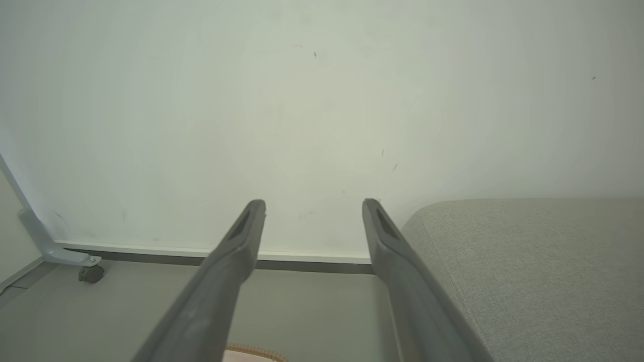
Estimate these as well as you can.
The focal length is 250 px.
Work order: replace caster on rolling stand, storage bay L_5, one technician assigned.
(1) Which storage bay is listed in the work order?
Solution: Storage bay L_5
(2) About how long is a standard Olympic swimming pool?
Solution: A standard Olympic swimming pool is 50 metres long.
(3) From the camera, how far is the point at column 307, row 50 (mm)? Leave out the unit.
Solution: 471
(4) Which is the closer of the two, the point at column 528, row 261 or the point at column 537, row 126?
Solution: point at column 528, row 261
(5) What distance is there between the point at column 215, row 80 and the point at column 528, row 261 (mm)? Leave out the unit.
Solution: 628
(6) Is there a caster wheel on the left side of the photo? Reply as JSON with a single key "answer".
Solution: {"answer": "yes"}
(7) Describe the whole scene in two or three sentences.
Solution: Two grey gripper fingers reach up from the bottom of the view toward a plain, pale wall with a few small marks on it. A grey fabric-covered piece of furniture stands on the right, and a light-coloured leg with a dark wheel is on the left. The floor is a smooth grey, and the edge of a round-looking object shows at the bottom.
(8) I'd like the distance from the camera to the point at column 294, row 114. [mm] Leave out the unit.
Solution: 531
